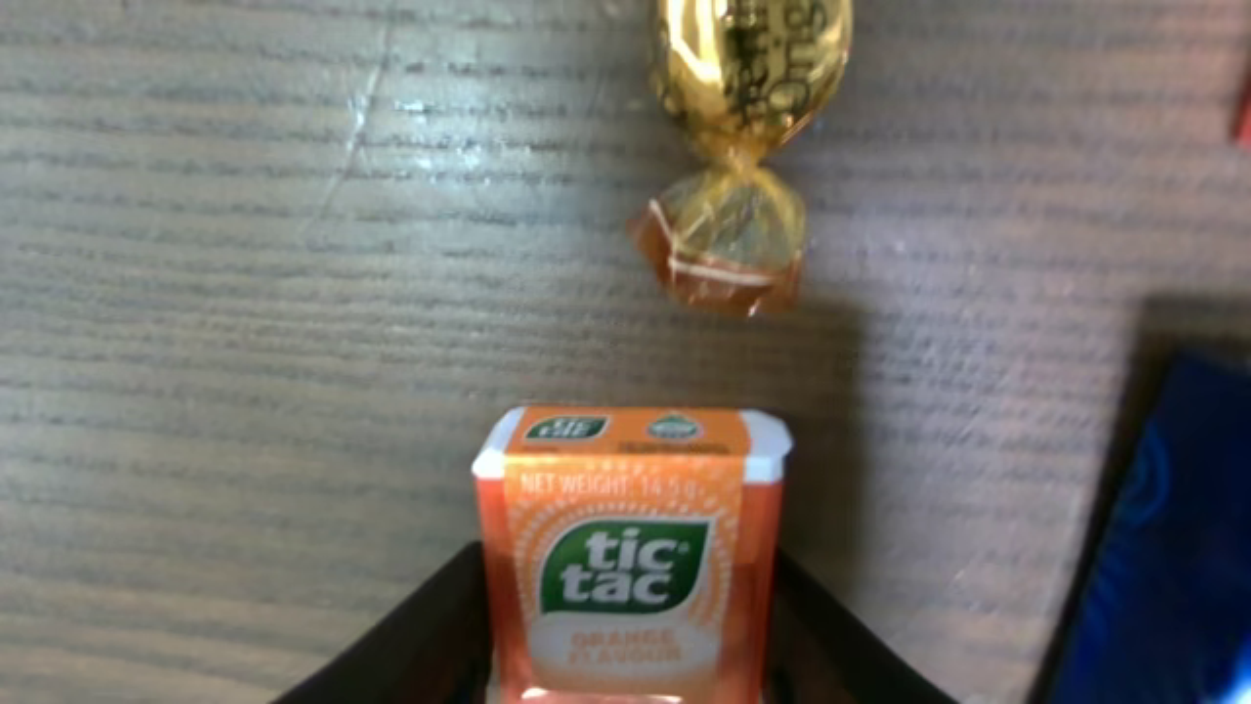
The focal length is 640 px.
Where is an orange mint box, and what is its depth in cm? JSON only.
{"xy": [632, 491], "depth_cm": 7.5}
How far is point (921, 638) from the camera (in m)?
0.096
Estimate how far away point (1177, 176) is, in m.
0.075
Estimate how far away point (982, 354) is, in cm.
8.3
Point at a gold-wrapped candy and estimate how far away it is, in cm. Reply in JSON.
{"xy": [749, 55], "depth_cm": 6.5}
